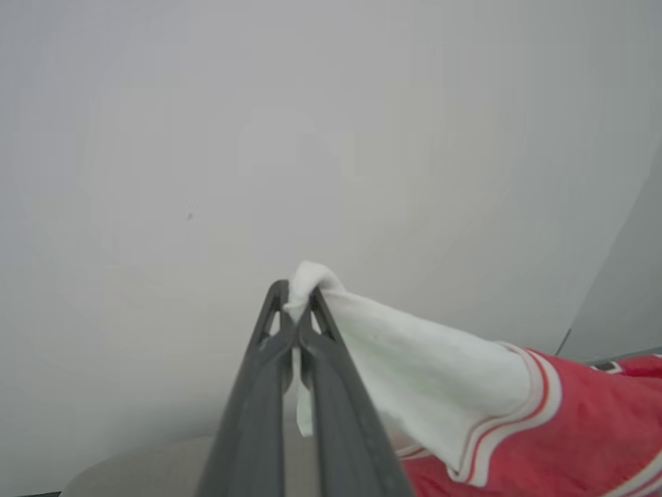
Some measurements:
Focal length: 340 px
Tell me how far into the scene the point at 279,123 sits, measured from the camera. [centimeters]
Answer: 40.7
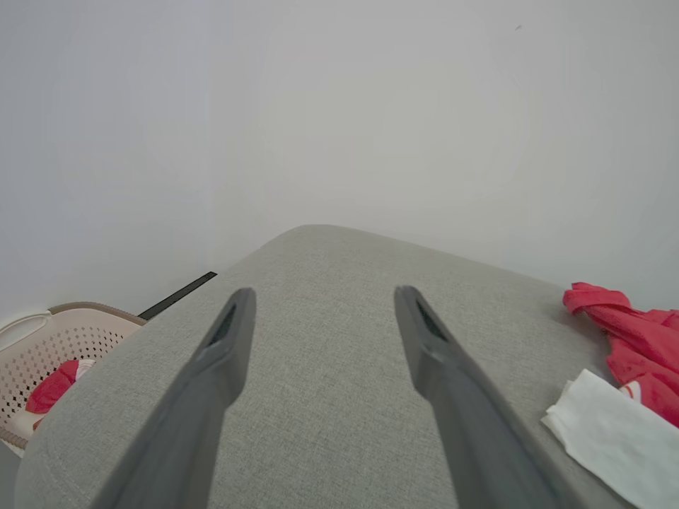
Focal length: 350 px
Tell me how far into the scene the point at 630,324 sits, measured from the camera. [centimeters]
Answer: 33.1
